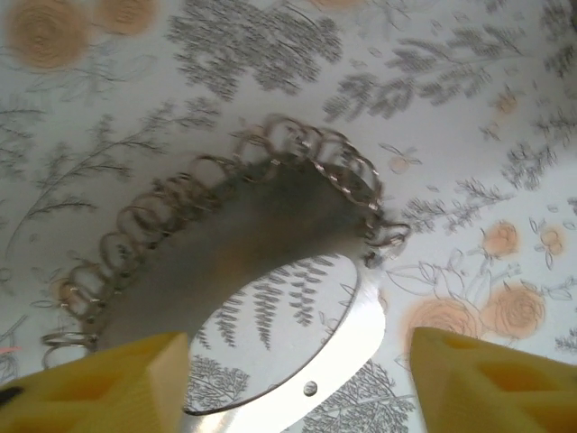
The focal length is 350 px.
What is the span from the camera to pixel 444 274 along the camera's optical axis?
7.07 inches

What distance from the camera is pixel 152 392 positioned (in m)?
0.073

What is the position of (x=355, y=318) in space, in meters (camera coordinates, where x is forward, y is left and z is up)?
(0.179, -0.033, -0.052)

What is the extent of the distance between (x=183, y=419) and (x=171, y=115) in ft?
0.506

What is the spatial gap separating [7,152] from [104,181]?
0.165 feet

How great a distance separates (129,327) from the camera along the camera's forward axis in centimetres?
17.6

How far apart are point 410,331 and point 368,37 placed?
151mm

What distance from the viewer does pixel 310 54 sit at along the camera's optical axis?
0.578 feet

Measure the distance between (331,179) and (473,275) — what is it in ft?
0.291

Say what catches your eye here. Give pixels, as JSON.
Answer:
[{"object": "keyring", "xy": [243, 234]}]

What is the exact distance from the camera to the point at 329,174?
0.176m

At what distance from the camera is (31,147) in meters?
0.174

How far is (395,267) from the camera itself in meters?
0.179

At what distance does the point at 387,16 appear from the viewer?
0.579 feet

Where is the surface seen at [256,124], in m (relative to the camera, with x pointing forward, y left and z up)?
(0.176, 0.018, 0.047)
